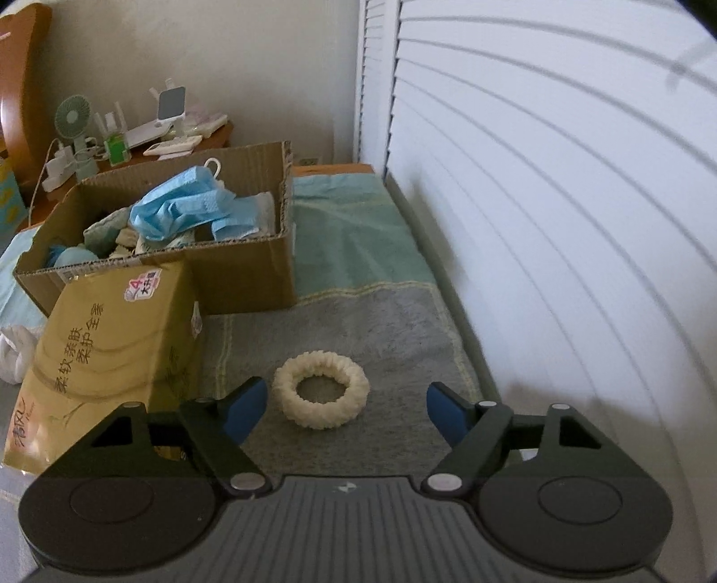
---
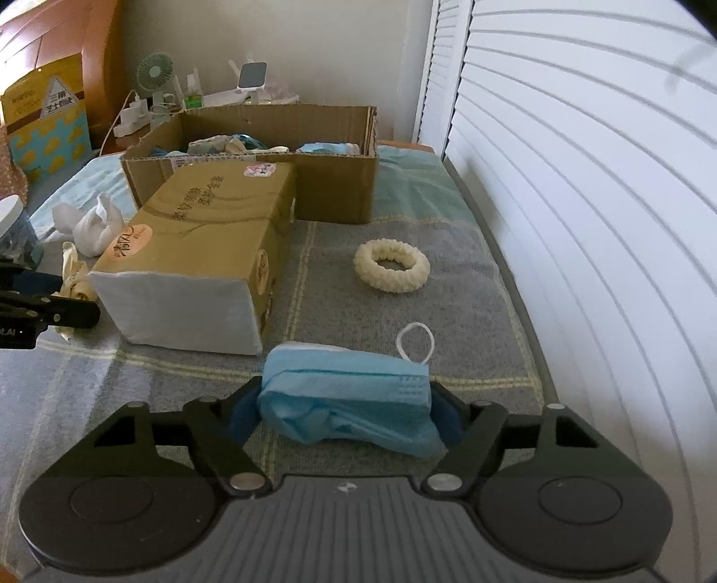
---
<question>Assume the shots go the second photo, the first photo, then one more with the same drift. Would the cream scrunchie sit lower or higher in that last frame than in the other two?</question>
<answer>Lower.</answer>
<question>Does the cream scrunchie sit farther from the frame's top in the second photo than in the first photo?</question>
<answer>No.</answer>
